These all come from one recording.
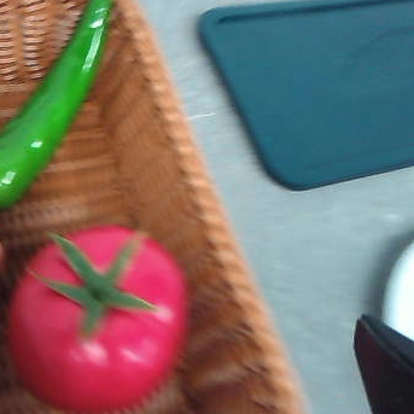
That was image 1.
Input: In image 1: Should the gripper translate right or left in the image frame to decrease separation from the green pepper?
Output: Left.
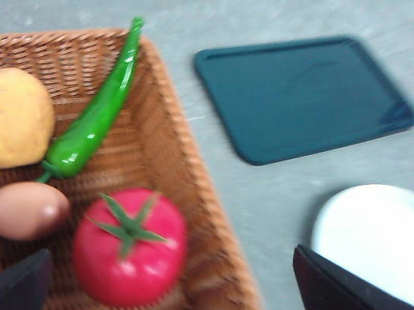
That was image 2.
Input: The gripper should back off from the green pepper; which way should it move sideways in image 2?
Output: Right.
